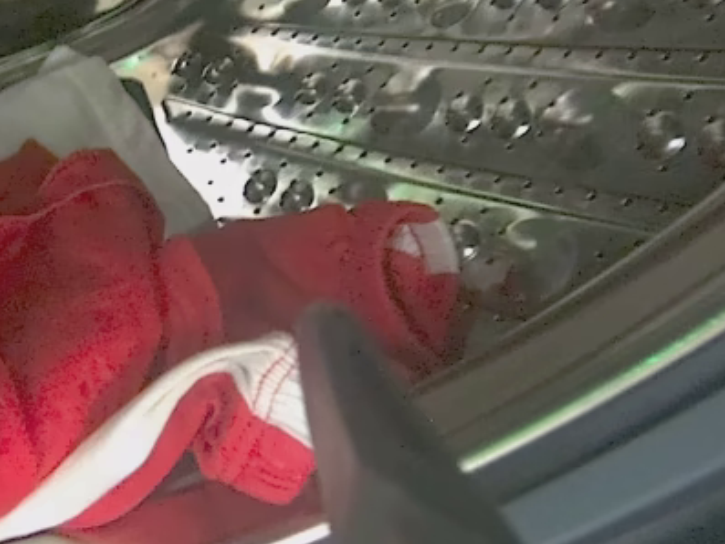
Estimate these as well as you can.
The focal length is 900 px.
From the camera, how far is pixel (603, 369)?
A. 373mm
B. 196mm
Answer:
B. 196mm
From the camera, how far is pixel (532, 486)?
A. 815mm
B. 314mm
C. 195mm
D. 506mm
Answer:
C. 195mm
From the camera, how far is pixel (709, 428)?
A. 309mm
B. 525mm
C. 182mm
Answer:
C. 182mm
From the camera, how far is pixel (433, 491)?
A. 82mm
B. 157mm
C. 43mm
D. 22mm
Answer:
A. 82mm
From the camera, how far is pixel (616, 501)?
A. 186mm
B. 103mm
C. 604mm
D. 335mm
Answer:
A. 186mm
